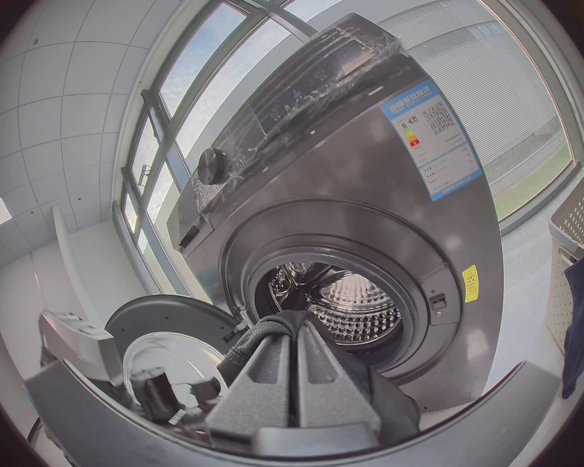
**Question:** I'm trying to figure out if the surface at (137, 192) or the surface at (387, 257) is closer to the camera. Which? Format: JSON
**Answer:** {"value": "surface at (387, 257)"}

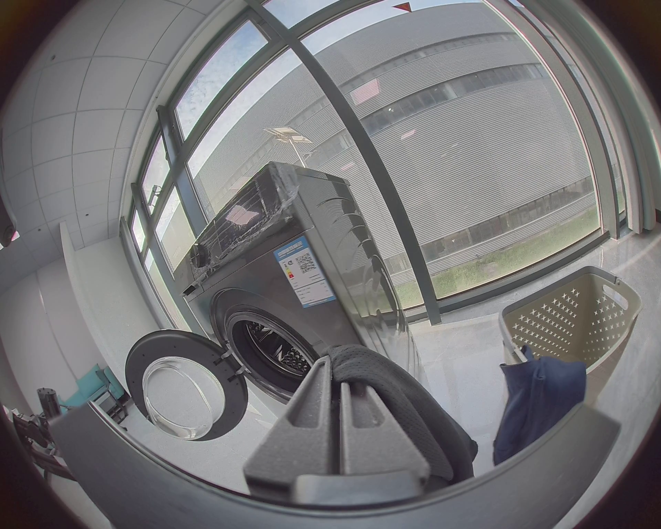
**Question:** I'm trying to figure out if the surface at (229, 336) or the surface at (364, 188) is closer to the camera. Which? Format: JSON
**Answer:** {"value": "surface at (229, 336)"}

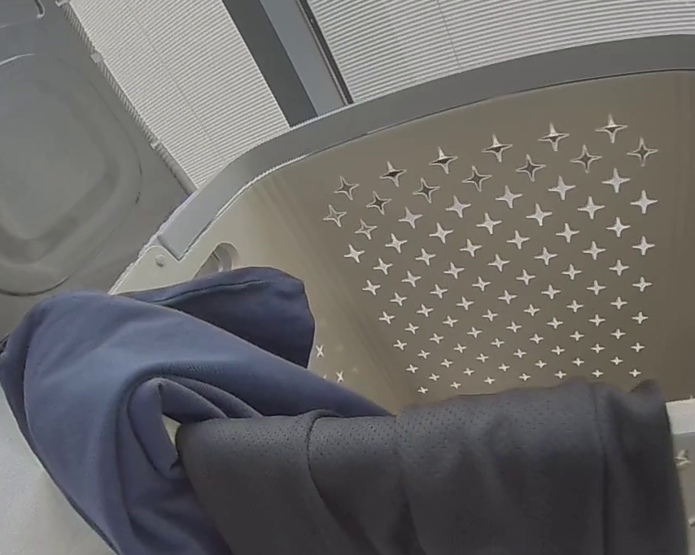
**Question:** I'm trying to figure out if the black garment @ (449, 503) or the surface at (612, 314) is closer to the camera. Which? Format: JSON
**Answer:** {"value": "black garment @ (449, 503)"}

